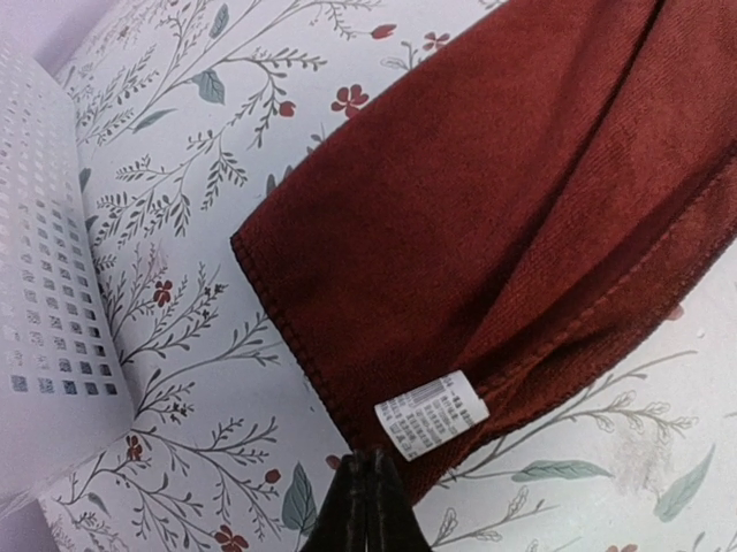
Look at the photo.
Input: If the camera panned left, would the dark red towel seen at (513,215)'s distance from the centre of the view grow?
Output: yes
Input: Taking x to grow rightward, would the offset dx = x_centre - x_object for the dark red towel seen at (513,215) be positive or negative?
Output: negative
